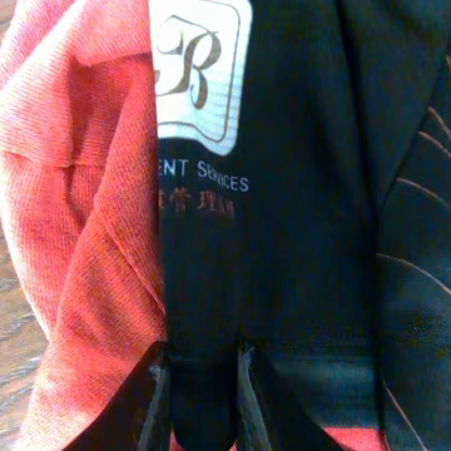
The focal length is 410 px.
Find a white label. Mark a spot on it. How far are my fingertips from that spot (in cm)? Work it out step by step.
Where the fingertips would meet: pixel (200, 372), depth ≈ 9.5 cm
White label: pixel (198, 26), depth ≈ 8.5 cm
Ahead = object depth - fingertip depth = 8.5 - 9.5 = -1.0 cm
Right of the fingertips ≈ 0.0 cm
Down from the fingertips ≈ -7.6 cm
Total distance = √(ahead² + right² + down²) = √((-1.0)² + 0.0² + (-7.6)²) = 7.7 cm
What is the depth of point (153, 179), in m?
0.090
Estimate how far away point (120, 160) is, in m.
0.090
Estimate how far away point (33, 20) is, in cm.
9.0
